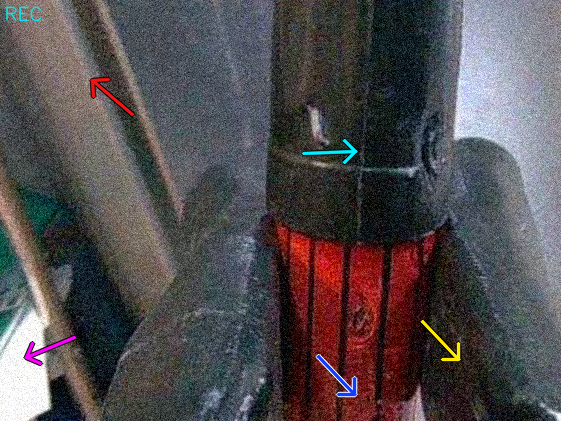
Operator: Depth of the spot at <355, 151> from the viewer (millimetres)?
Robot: I'd say 66 mm.
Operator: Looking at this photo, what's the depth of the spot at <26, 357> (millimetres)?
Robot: 552 mm, roughly.
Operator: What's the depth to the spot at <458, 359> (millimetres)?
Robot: Estimated at 68 mm.
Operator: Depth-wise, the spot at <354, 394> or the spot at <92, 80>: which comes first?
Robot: The nearer one is the spot at <354, 394>.
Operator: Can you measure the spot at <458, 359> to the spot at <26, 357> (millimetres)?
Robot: Roughly 551 mm.
